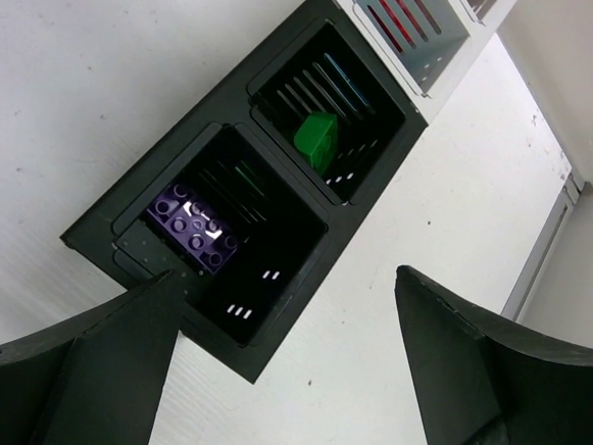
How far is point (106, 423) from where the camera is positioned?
0.299 feet

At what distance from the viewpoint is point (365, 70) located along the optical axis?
23.9 centimetres

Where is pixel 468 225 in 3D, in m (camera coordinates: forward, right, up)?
(0.468, 0.202, -0.003)

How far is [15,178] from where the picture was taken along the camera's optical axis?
25.7 centimetres

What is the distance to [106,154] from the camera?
11.19 inches

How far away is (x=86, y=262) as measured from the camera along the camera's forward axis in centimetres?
27.3

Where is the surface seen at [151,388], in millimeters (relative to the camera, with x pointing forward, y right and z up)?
(118, -43, -49)

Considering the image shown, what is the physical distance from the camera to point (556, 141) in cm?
58.1

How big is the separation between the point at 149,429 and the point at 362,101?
0.22 meters

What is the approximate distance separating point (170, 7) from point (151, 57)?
46 mm

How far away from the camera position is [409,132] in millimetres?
250

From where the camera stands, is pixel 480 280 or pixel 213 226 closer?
pixel 213 226

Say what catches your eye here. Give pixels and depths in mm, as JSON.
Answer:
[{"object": "green lego", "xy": [315, 140], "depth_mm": 267}, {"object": "purple lego", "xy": [194, 227], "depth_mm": 266}]

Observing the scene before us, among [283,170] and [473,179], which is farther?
[473,179]

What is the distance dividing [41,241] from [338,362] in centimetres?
25.5

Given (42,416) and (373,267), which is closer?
(42,416)

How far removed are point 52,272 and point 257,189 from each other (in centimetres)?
15.1

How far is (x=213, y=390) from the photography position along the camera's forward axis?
12.12 inches
